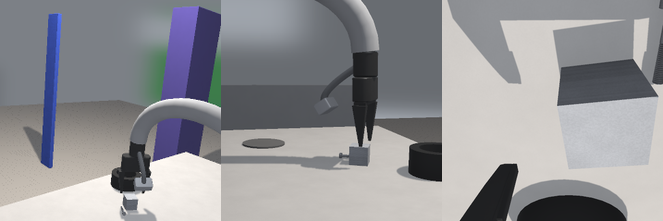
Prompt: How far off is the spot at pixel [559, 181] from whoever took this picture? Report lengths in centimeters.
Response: 16.6 cm

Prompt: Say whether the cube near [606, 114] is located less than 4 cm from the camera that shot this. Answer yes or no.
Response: No

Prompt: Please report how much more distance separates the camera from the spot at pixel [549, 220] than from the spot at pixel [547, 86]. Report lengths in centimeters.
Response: 4.5 cm

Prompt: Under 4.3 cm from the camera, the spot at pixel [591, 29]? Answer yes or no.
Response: No

